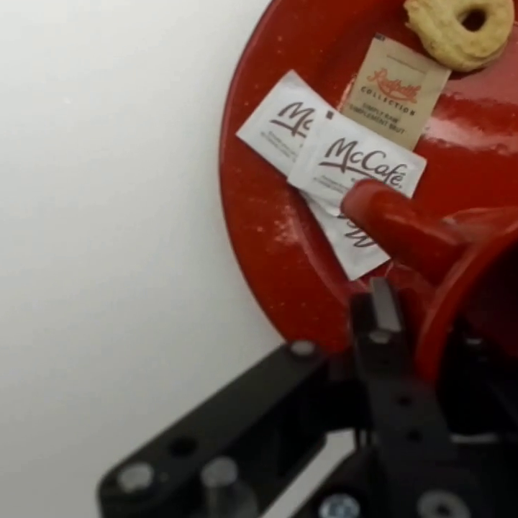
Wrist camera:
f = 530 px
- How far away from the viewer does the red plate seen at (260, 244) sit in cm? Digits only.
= 26.1
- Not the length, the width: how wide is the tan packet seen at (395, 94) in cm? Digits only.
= 4.2
